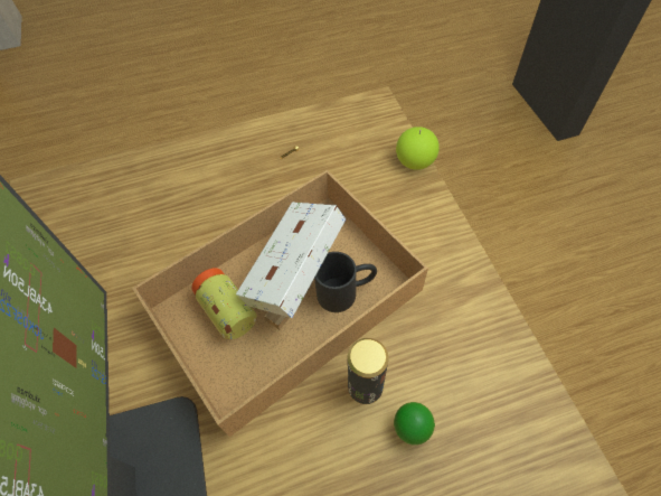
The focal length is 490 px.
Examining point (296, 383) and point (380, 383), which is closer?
point (380, 383)

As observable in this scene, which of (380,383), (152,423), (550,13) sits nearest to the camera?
(380,383)

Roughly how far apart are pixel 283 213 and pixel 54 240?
1.263 ft

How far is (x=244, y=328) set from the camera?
2.536ft

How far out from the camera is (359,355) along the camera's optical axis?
0.631 metres

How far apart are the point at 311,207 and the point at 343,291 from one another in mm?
144

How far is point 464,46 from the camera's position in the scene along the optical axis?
218.8 centimetres

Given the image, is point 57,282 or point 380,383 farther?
point 380,383

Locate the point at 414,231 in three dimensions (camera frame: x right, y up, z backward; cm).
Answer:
(15.3, 3.1, -89.2)

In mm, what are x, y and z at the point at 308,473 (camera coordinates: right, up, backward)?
(-31, -312, -682)

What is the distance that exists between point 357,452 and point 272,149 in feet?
1.992

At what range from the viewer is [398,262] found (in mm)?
835

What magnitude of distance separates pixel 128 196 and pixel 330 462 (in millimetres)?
623

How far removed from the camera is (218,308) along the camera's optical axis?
75.4 cm

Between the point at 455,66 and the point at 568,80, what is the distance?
1.777 feet

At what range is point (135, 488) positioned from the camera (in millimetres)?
670

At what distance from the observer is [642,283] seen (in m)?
1.527

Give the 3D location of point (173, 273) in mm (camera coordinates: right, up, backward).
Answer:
(-253, -42, -798)

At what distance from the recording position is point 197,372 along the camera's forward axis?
76.2 cm

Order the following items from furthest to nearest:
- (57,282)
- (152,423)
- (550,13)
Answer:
(550,13)
(152,423)
(57,282)

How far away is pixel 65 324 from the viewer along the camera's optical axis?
559 millimetres

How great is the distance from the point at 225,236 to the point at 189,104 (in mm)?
1412
